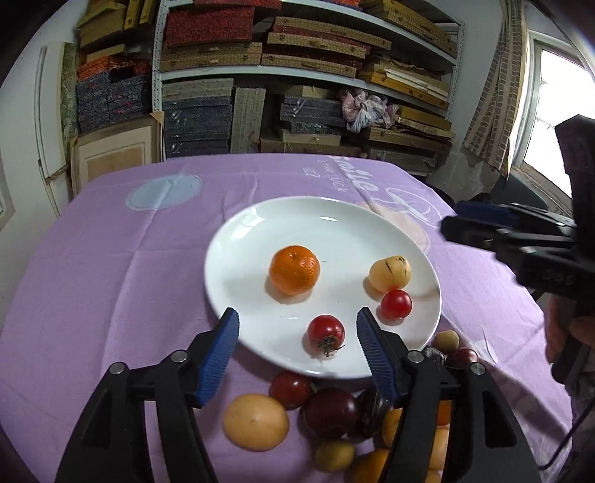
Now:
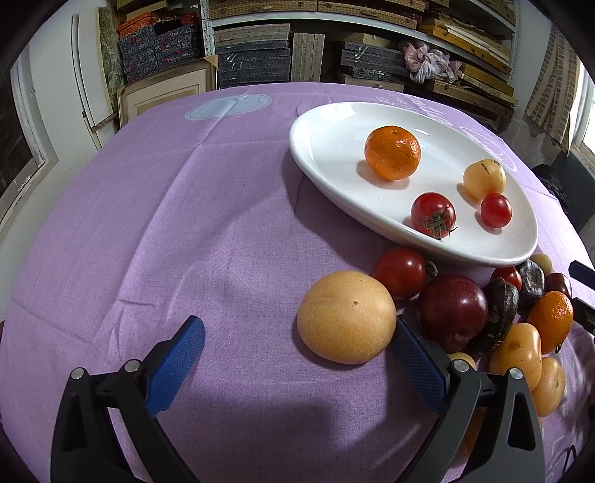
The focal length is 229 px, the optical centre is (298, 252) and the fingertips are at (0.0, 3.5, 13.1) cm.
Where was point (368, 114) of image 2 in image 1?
[280, 213]
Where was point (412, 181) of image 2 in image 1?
[315, 290]
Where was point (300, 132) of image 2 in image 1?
[212, 256]
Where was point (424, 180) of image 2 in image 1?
[330, 284]
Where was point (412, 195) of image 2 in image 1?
[312, 311]
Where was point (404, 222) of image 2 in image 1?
[302, 338]
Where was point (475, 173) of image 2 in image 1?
[379, 271]
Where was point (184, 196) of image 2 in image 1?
[128, 313]
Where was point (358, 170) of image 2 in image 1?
[266, 285]
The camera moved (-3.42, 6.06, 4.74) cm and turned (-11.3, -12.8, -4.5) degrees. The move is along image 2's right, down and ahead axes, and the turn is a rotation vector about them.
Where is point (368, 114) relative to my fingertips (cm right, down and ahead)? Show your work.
Match in image 1: (280, 213)
Lens distortion: too large to triangulate
Depth ~ 24.0 cm
Right of the camera ~ 8.7 cm
Down from the camera ~ -17.2 cm
From the fingertips = (right, down, depth) - fingertips = (8.7, -17.2, 24.0) - (0.0, 3.5, 13.1) = (8.7, -20.7, 10.9) cm
Between the fingers? no
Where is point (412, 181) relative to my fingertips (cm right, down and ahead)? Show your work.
Match in image 1: (315, 290)
Lens distortion: too large to triangulate
Depth ~ 18.4 cm
Right of the camera ~ 10.4 cm
Down from the camera ~ -6.5 cm
From the fingertips = (right, down, depth) - fingertips = (10.4, -6.5, 18.4) - (0.0, 3.5, 13.1) = (10.4, -10.0, 5.3) cm
Between the fingers? no
